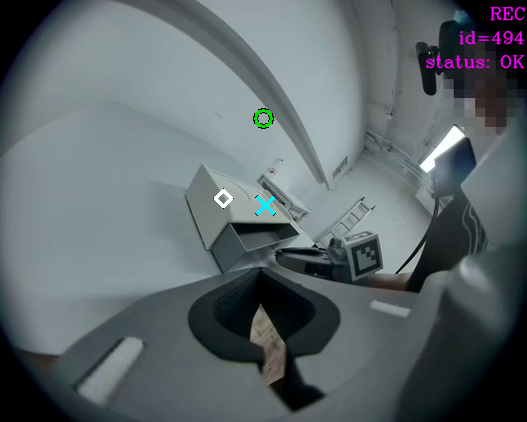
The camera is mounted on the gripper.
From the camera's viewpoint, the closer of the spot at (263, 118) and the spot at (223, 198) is the spot at (223, 198).
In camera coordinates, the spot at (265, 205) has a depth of 12.1 inches.
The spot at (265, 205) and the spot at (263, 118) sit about 44.1 inches from each other.
